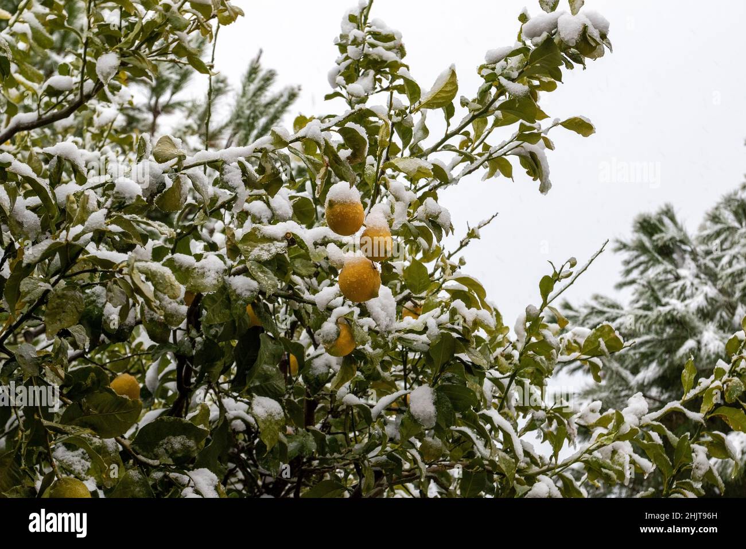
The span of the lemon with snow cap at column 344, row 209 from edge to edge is 0.06 m.
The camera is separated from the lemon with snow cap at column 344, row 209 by 1.48 m.
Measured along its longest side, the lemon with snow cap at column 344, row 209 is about 0.09 m.
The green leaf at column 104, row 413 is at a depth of 1.42 m.
